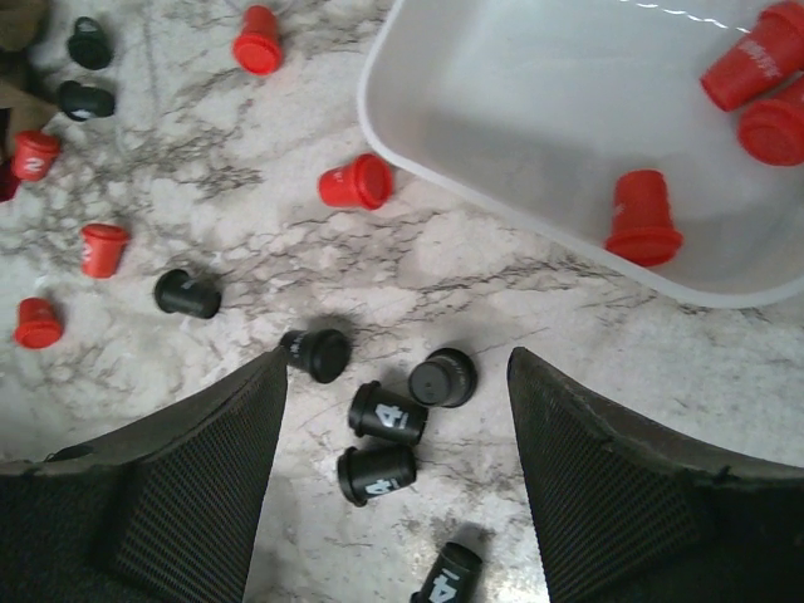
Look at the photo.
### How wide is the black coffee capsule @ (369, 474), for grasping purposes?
2.8 cm

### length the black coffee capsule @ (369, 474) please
4.7 cm

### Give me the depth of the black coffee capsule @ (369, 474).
29.3 cm

